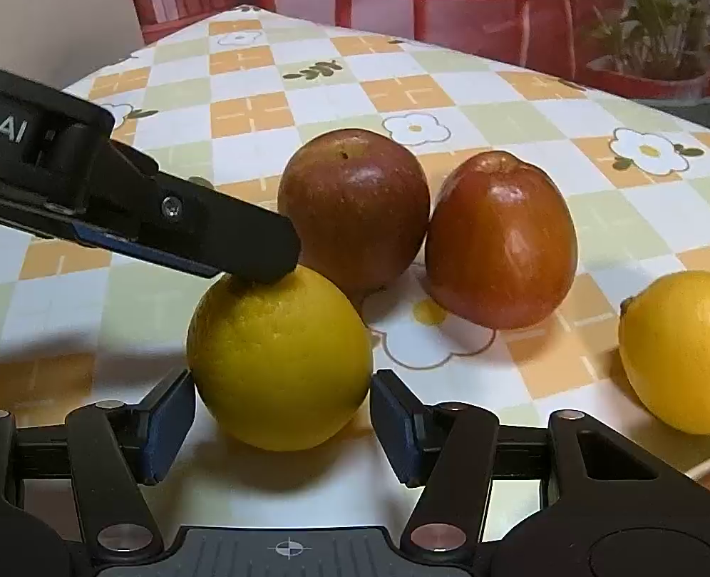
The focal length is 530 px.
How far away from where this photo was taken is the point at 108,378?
0.197 m

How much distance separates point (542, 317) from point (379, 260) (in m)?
0.065

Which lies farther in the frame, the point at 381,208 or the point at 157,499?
the point at 381,208

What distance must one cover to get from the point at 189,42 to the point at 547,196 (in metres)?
0.423

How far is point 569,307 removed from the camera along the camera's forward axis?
0.706ft

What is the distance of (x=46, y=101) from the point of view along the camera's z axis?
7.3cm

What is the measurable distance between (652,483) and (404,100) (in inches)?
12.68

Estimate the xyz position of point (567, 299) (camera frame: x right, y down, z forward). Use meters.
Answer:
(0.092, 0.005, 0.218)

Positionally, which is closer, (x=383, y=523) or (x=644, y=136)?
(x=383, y=523)

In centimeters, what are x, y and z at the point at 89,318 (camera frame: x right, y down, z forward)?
(-12.0, 1.5, 22.0)

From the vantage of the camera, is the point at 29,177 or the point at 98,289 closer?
the point at 29,177

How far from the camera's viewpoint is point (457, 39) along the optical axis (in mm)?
807

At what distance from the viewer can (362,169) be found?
0.639 feet

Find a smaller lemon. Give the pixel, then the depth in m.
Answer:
[698, 351], 0.142 m

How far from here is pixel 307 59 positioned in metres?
0.410

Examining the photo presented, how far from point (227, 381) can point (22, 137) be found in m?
0.075

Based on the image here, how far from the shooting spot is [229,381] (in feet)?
0.410

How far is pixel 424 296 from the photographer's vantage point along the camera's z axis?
0.733 feet
